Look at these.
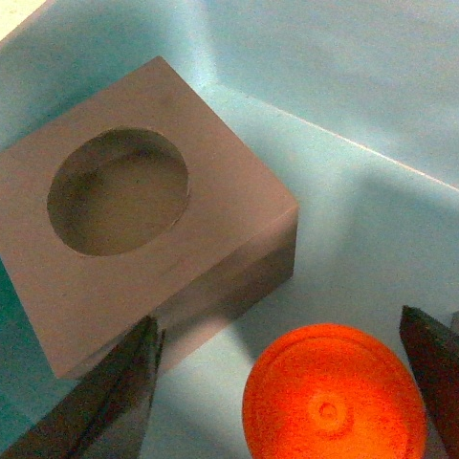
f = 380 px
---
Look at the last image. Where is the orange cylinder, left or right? right
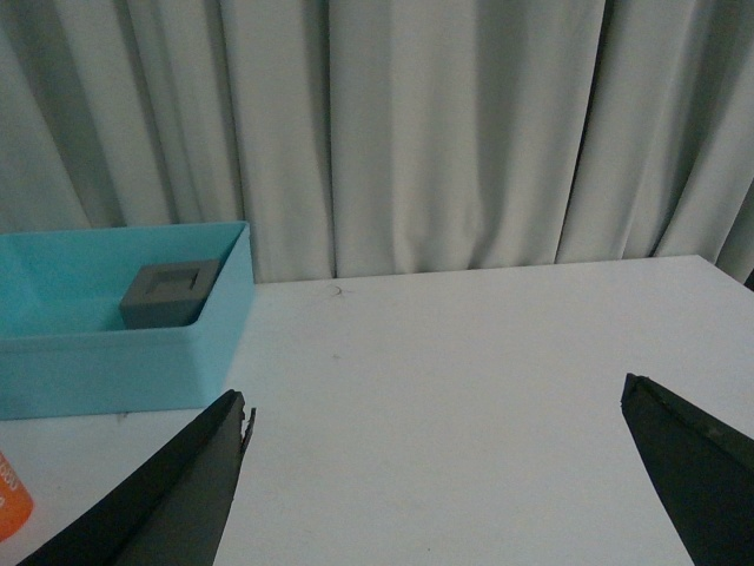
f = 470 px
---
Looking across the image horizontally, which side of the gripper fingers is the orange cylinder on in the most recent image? left
